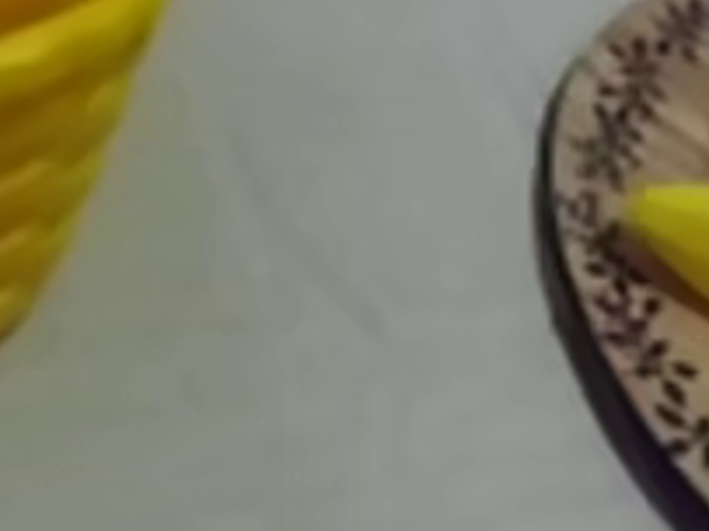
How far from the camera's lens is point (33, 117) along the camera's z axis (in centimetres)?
28.6

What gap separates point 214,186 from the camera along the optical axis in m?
0.412

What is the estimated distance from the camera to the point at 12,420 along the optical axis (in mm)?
344

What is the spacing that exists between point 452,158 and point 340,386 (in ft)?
0.333

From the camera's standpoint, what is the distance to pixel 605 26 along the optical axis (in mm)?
501

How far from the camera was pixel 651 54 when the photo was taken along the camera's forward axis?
47.8cm

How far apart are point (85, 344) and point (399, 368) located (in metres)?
0.087

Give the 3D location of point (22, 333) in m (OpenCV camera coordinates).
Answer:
(-0.091, 0.019, 0.363)

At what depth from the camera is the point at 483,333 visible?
15.35 inches

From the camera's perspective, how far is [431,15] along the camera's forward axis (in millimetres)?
486

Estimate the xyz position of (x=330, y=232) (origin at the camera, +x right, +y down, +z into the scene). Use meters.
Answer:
(-0.007, -0.010, 0.407)

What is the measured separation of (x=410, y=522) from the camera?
0.344 meters

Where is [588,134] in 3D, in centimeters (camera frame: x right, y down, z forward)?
(7.8, -4.3, 44.1)

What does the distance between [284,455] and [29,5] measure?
160 mm

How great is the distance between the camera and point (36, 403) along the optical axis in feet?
1.144

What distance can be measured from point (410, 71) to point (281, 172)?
71 millimetres

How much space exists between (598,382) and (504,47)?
146 millimetres
